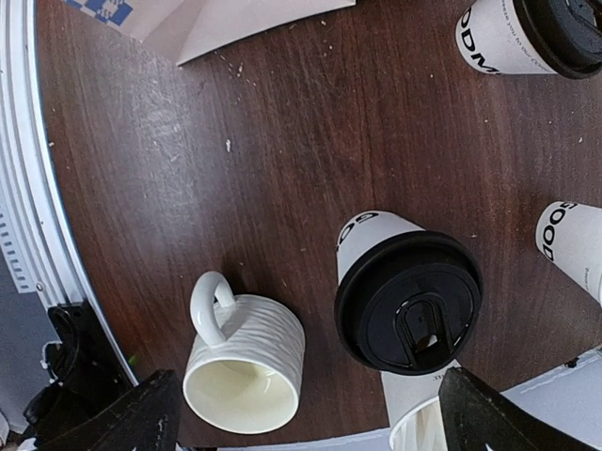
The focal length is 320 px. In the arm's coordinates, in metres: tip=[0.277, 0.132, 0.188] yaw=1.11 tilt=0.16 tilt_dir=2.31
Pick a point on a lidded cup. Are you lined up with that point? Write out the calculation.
Lidded cup: at (409, 300)
Where the gripper would land: (296, 232)
Gap right in the picture ~ 0.053 m
Gap up in the picture ~ -0.001 m
Picture right, in the arm's axes = (cos(yaw), sin(yaw)) = (cos(1.11), sin(1.11)) = (0.445, 0.896)
Picture up, in the arm's axes = (-sin(yaw), cos(yaw)) = (-0.896, 0.445)
Move = gap right * picture right + gap up * picture up = 0.053 * (0.445, 0.896) + (-0.001) * (-0.896, 0.445) = (0.024, 0.047) m
Target = tip + move = (0.277, 0.132) + (0.024, 0.047) = (0.301, 0.179) m
Length of the move = sqrt(0.024**2 + 0.047**2) = 0.053 m
Lined up (within 0.02 m)? 0.053 >= 0.02, so no
